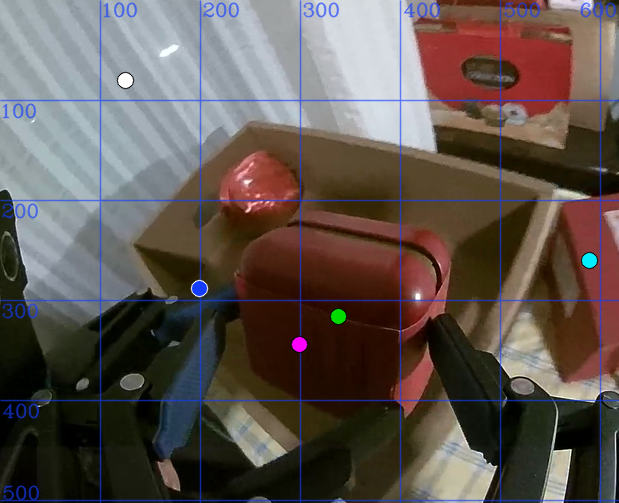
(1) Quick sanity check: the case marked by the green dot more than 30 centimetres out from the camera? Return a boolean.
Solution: false
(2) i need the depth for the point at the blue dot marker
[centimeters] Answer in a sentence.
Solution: The camera depth at the point at the blue dot marker is 45.0 centimetres.
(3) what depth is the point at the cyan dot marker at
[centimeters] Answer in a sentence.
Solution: The camera sees the point at the cyan dot marker at a depth of 17.4 centimetres.
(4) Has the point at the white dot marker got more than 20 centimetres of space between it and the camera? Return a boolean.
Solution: true
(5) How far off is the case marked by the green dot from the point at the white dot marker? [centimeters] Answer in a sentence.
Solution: The 3D distance between the point at the white dot marker and the case marked by the green dot comes to 40.9 centimetres.
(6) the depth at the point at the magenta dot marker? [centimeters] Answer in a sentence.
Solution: The point at the magenta dot marker has a depth from the camera of 12.5 centimetres.
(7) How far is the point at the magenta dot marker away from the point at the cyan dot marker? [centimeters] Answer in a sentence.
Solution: Taking depth into account, the point at the magenta dot marker and the point at the cyan dot marker are 20.0 centimetres apart.
